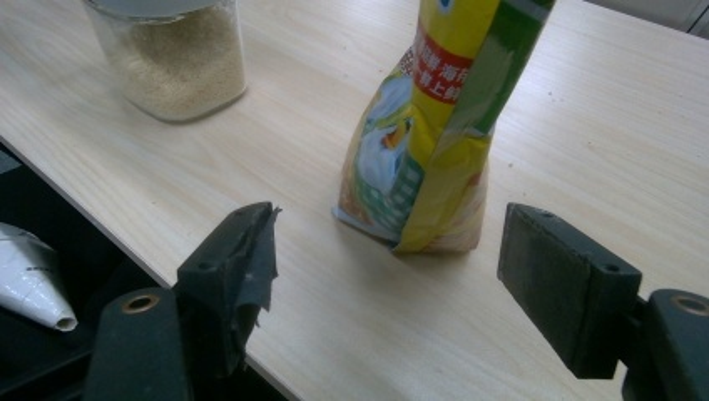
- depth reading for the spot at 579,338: 7.4 centimetres
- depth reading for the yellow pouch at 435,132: 9.6 centimetres
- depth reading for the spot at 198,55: 21.4 centimetres
